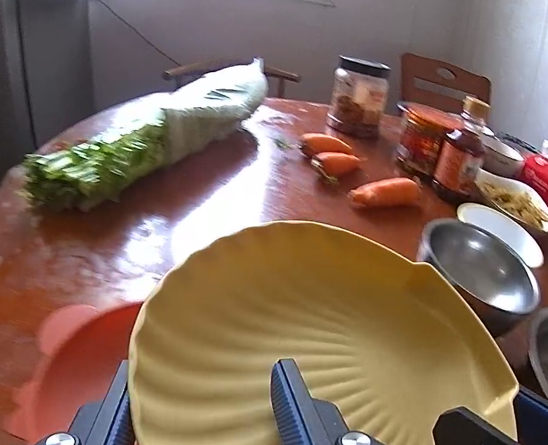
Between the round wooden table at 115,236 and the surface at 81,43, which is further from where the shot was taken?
It's the surface at 81,43.
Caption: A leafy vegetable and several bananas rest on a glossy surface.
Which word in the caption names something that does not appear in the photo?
Bananas
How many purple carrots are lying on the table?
The three carrots are orange.
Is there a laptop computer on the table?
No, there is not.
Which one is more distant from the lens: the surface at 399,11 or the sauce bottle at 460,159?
The surface at 399,11 lies farther out.
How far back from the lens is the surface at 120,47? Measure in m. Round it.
Roughly 1.26 m.
